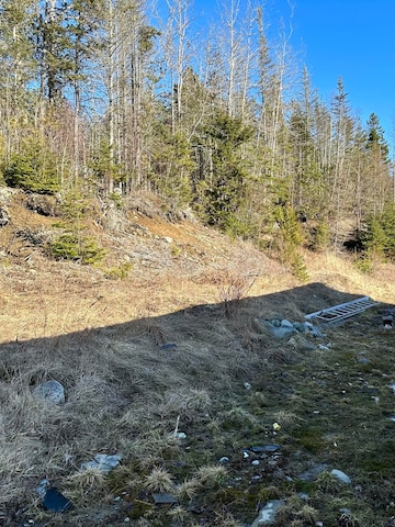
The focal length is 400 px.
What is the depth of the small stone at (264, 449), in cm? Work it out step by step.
Opposite edges: (249, 449), (279, 449)
Actual span ≈ 22.9 cm
Span in the image = 279 - 249 = 30 px
Depth = focal length * actual span / span in the image = 400 * 22.9 / 30 = 305.3 cm
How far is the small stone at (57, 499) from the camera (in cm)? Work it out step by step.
Opposite edges: (42, 503), (71, 503)
Actual span ≈ 17.6 cm
Span in the image = 71 - 42 = 29 px
Depth = focal length * actual span / span in the image = 400 * 17.6 / 29 = 242.8 cm
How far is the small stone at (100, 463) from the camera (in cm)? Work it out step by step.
Opposite edges: (83, 463), (118, 465)
Actual span ≈ 24.6 cm
Span in the image = sqrt((118 - 83)^2 + (465 - 463)^2) = 35 px
Depth = focal length * actual span / span in the image = 400 * 24.6 / 35 = 281.1 cm
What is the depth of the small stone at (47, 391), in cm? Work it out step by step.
Opposite edges: (33, 392), (65, 392)
Actual span ≈ 27.7 cm
Span in the image = 65 - 33 = 32 px
Depth = focal length * actual span / span in the image = 400 * 27.7 / 32 = 346.2 cm
